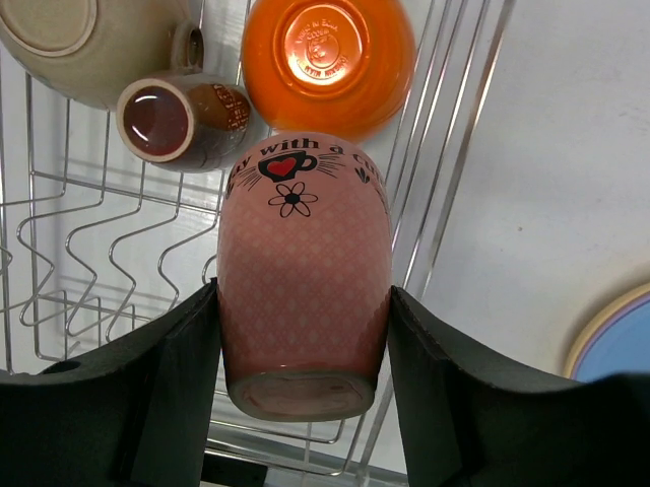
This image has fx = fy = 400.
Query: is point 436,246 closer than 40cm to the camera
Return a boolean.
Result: True
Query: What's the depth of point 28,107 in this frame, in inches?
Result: 12.3in.
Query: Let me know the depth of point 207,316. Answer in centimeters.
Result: 12.2cm.
